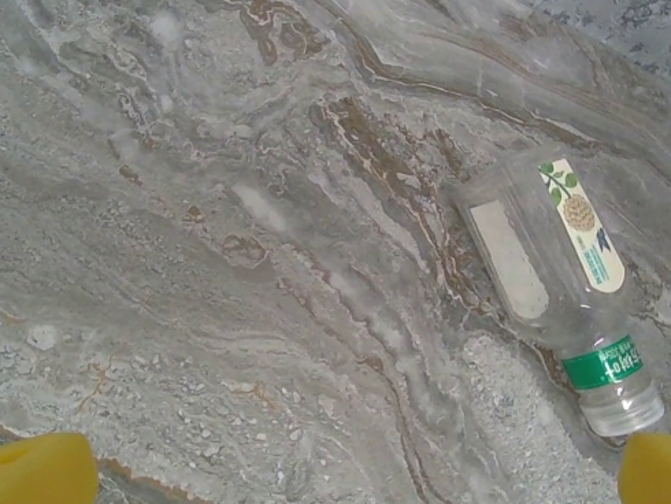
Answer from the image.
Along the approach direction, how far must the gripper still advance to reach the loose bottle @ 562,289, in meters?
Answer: 0.177 meters
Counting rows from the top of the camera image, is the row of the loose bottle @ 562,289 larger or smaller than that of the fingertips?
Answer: Smaller
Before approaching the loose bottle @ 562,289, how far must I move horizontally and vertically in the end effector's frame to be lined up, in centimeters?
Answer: Right by 10.7 centimeters / down by 6.1 centimeters
